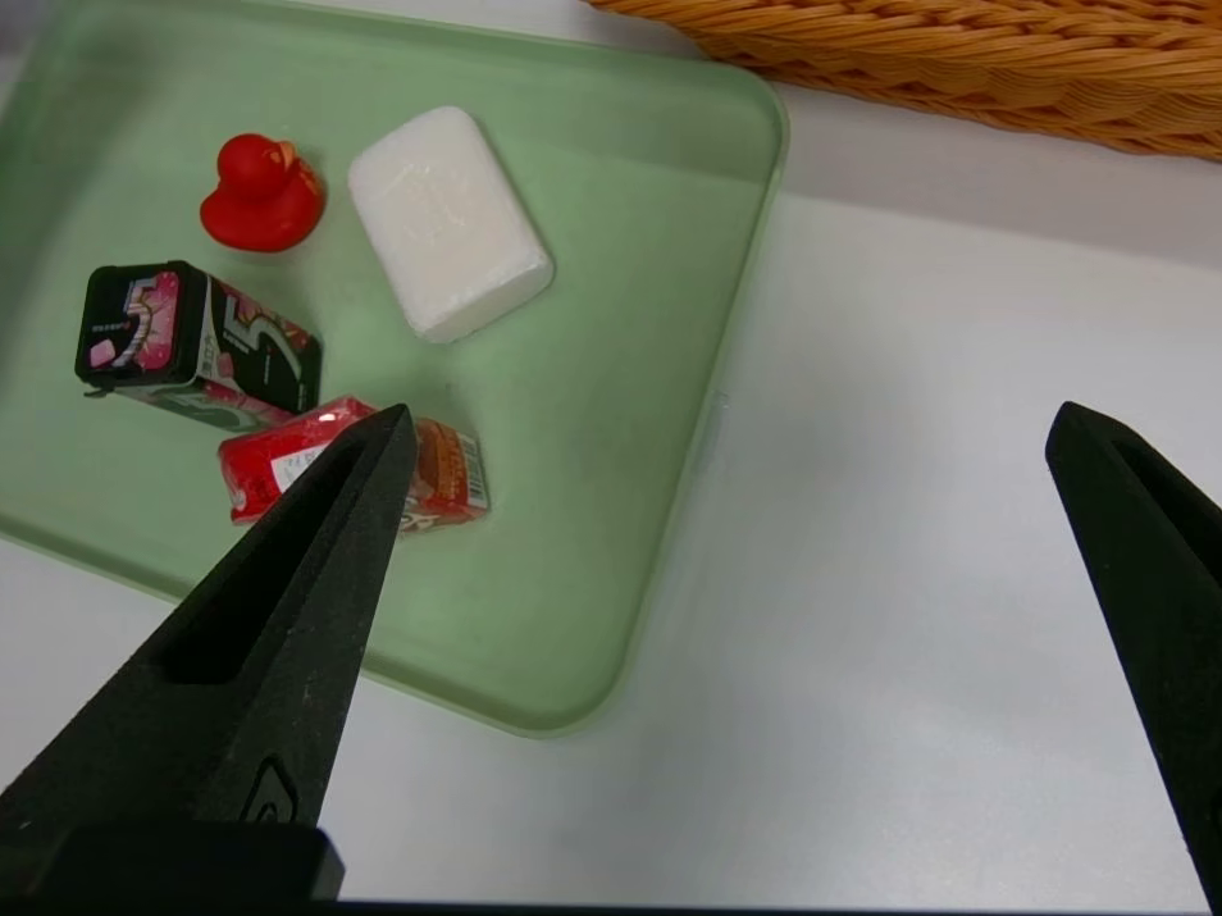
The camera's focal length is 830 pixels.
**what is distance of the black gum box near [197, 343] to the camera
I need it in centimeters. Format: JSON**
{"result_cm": 27.8}

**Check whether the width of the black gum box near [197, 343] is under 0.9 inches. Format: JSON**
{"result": false}

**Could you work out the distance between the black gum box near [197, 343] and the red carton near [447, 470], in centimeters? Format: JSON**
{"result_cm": 9.3}

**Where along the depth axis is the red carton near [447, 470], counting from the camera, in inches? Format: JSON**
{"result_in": 11.4}

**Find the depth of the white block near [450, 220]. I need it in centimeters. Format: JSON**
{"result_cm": 32.2}

